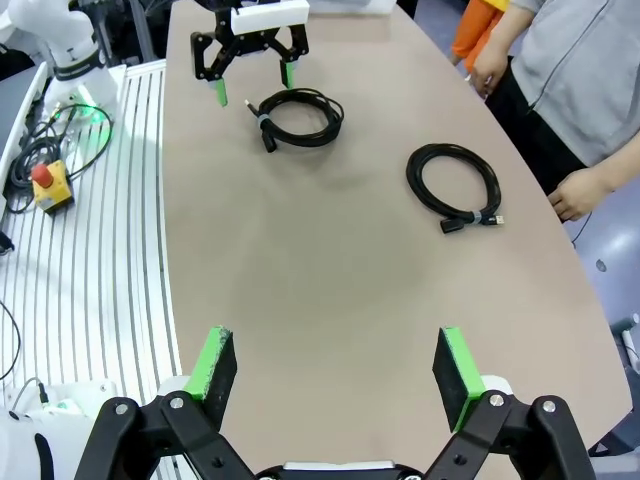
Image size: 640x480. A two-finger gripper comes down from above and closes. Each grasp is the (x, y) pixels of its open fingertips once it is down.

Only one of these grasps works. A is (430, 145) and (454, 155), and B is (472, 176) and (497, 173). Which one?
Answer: B

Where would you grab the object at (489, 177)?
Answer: [[405, 154], [429, 169]]

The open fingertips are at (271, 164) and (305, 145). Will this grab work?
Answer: No

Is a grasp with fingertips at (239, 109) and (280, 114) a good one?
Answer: Yes

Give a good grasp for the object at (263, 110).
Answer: [[245, 135], [279, 119]]

